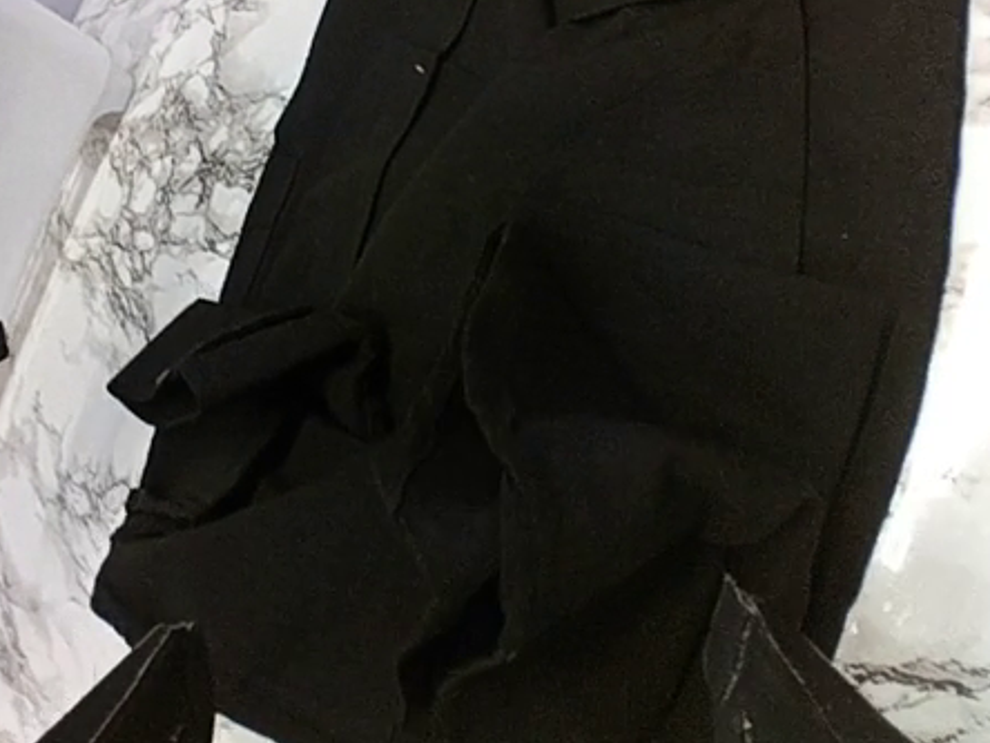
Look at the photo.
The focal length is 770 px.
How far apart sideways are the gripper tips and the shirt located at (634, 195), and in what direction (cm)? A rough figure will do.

Roughly 6 cm to the right for the shirt located at (634, 195).

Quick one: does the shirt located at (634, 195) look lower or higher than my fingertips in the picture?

In the picture, the shirt located at (634, 195) appears higher than the fingertips.

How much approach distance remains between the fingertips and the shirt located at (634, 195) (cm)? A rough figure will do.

Around 14 cm forward.

